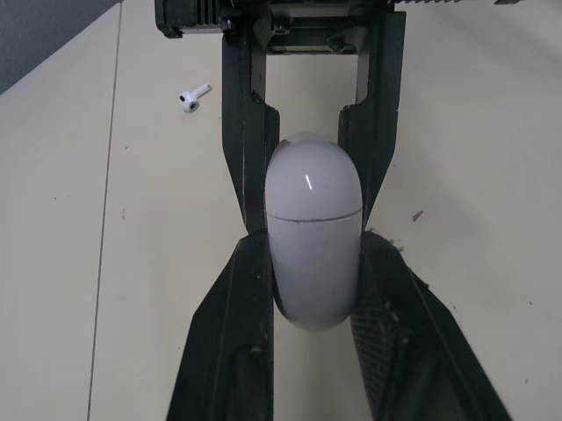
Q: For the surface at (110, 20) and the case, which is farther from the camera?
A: surface at (110, 20)
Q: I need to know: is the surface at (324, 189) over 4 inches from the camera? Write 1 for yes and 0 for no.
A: 0
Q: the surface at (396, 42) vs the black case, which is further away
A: can't see any black case
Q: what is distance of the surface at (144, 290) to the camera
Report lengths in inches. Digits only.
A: 9.1
